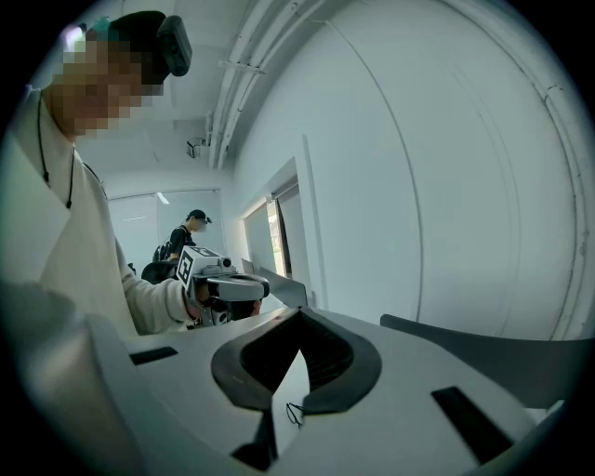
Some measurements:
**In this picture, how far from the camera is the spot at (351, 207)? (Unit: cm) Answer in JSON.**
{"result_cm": 56}

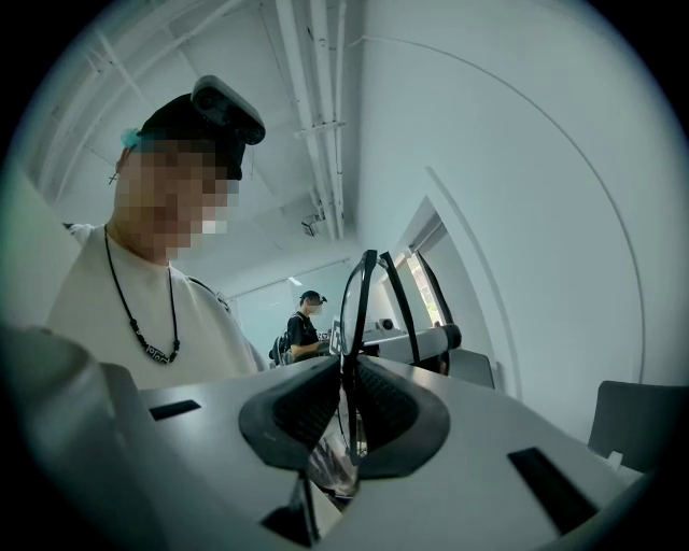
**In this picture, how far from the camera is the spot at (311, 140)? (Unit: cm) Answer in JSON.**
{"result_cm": 110}

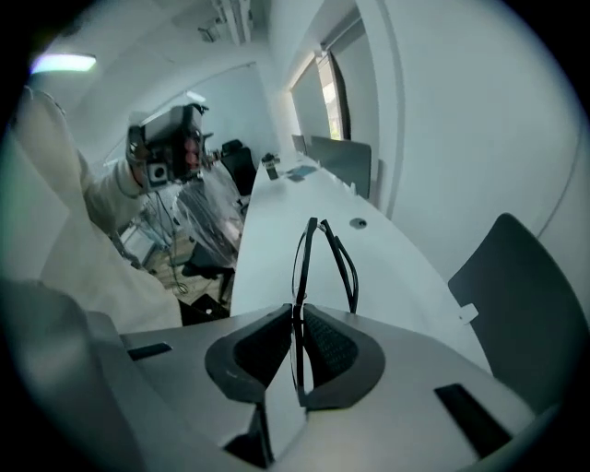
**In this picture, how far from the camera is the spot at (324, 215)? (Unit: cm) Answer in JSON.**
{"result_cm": 57}

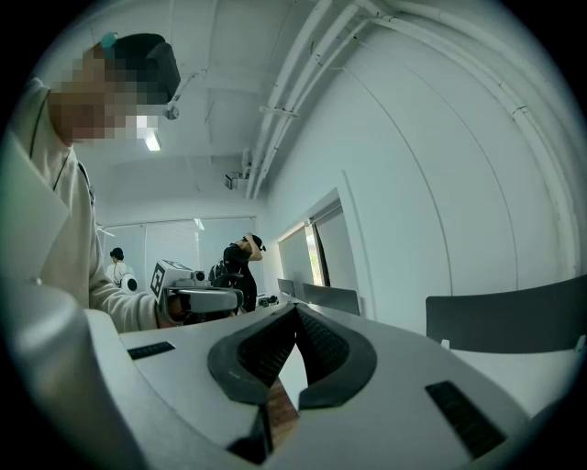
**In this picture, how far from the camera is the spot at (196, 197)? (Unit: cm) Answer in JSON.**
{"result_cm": 234}

